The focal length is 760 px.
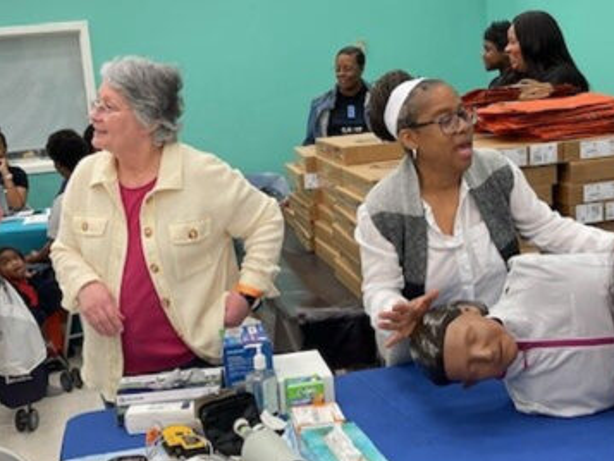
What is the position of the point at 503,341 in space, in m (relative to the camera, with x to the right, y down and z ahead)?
(0.39, 0.22, 1.52)

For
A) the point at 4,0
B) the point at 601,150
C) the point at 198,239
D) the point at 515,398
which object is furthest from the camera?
the point at 4,0

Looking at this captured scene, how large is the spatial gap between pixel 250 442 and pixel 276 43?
434 centimetres

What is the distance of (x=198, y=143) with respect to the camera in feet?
17.7

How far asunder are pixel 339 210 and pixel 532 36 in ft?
3.38

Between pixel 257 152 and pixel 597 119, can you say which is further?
pixel 257 152

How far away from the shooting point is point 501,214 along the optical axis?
1916 millimetres

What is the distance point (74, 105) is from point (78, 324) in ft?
5.79

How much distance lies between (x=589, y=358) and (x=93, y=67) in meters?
4.36

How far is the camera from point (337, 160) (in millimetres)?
3040

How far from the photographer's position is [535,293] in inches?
59.6

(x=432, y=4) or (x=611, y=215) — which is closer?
(x=611, y=215)

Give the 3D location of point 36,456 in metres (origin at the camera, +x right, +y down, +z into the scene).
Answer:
(-1.10, 0.92, 3.08)

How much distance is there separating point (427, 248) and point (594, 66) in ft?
9.13

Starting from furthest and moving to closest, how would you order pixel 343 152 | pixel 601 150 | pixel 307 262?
pixel 307 262, pixel 343 152, pixel 601 150

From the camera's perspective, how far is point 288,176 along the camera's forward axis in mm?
4837

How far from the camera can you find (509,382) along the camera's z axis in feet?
5.23

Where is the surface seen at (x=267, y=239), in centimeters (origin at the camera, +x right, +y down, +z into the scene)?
(-11, 3, 205)

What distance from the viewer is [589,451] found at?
4.62 ft

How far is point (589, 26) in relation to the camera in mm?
4152

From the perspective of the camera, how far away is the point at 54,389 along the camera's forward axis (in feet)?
12.4

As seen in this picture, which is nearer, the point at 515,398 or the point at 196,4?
the point at 515,398

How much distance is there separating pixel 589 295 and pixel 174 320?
102 cm
